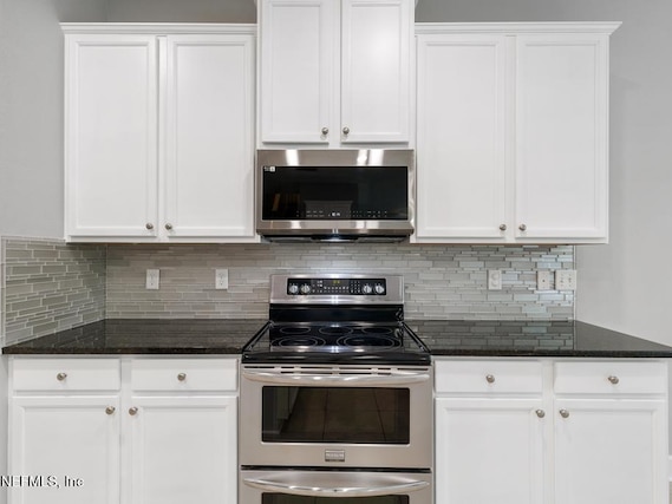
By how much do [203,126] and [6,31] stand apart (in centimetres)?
81

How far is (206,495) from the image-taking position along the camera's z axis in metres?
1.65

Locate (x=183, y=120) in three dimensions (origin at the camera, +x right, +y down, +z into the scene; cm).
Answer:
(-72, -62, 198)

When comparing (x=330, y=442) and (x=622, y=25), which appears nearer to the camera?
(x=330, y=442)

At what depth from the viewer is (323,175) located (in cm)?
194

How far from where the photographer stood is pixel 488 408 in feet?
5.47

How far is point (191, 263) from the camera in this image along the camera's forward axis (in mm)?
2345

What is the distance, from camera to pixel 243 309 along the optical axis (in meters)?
2.34

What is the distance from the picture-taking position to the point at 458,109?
6.49ft

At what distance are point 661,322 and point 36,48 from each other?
3412 mm

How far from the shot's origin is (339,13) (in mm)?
1941

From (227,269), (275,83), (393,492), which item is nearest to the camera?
(393,492)

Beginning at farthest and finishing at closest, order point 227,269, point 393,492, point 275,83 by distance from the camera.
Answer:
1. point 227,269
2. point 275,83
3. point 393,492

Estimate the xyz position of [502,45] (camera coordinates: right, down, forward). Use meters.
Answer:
(0.78, -0.96, 1.97)

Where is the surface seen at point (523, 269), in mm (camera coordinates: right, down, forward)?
(1038, 98, 2337)

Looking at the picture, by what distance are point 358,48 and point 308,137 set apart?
470 millimetres

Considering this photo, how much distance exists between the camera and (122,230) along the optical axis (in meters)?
1.98

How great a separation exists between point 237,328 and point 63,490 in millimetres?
926

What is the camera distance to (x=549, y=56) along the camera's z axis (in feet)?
6.44

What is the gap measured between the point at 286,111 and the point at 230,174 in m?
0.39

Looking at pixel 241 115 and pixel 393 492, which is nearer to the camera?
pixel 393 492

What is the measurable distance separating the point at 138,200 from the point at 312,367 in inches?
45.4

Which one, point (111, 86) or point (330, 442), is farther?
point (111, 86)
